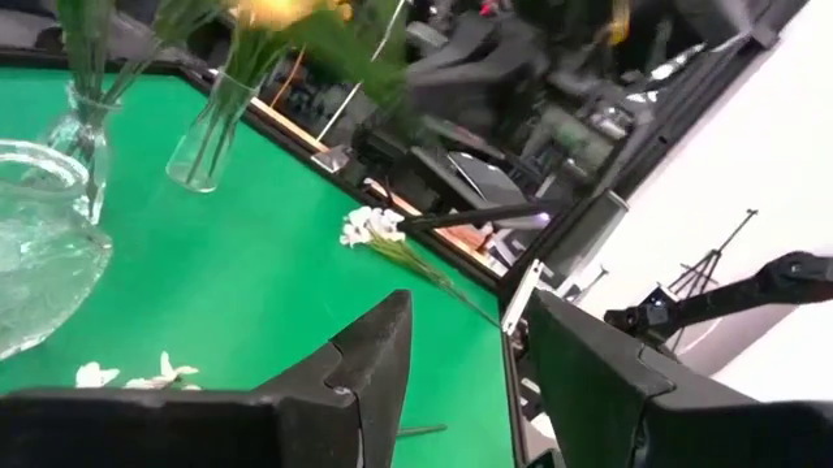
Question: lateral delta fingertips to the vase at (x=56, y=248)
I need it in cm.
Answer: 20.4 left

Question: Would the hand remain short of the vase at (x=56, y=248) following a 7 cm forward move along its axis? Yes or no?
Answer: yes

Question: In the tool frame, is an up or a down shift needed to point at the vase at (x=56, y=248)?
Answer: down

